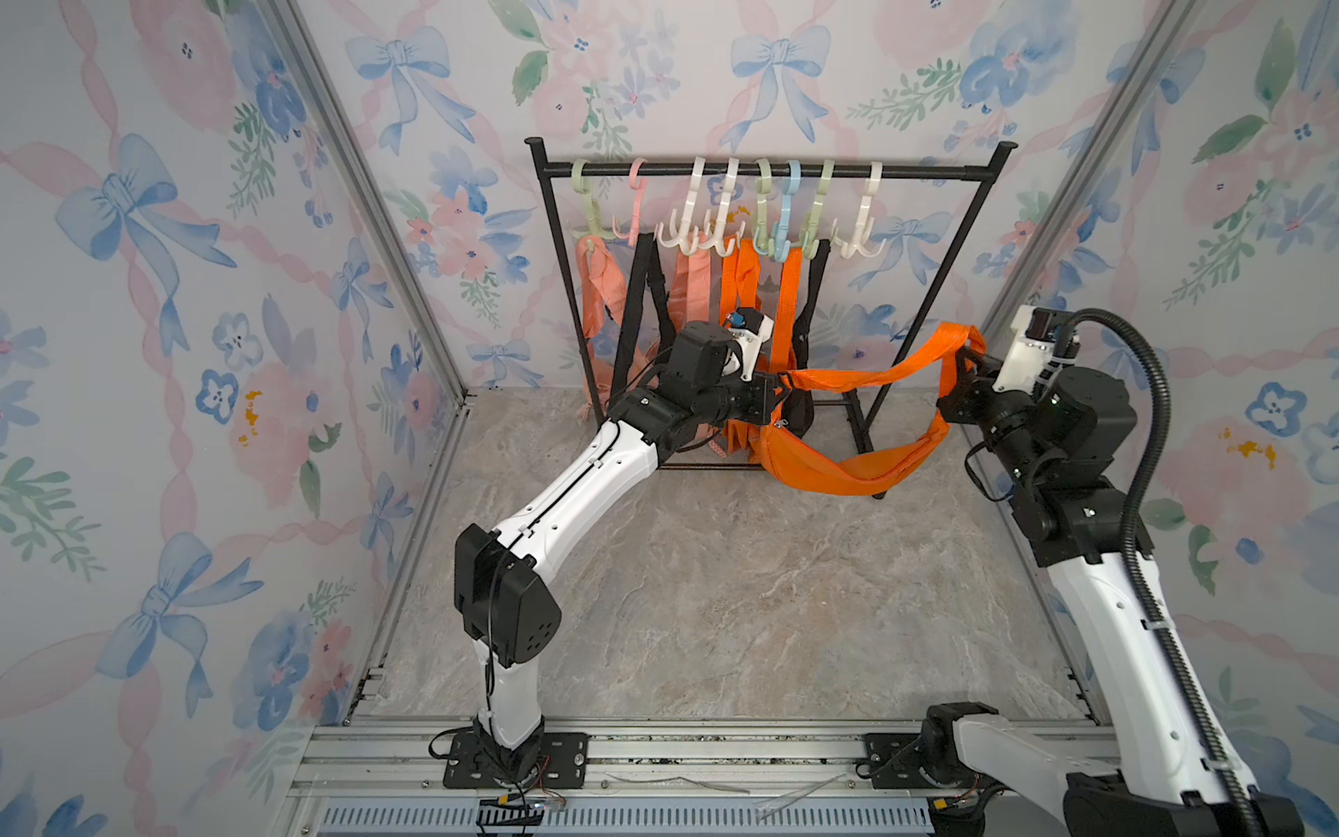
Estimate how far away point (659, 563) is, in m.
0.959
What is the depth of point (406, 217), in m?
0.943
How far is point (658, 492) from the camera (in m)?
1.065
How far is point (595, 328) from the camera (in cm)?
98.3
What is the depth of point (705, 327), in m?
0.608
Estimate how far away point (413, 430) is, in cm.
108.6
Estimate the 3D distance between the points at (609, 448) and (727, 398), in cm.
18.6
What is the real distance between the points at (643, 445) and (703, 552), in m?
0.488
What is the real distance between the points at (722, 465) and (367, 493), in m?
0.665
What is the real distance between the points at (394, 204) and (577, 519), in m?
0.766
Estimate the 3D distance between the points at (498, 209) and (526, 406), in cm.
43.5
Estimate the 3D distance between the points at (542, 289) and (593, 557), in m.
0.550
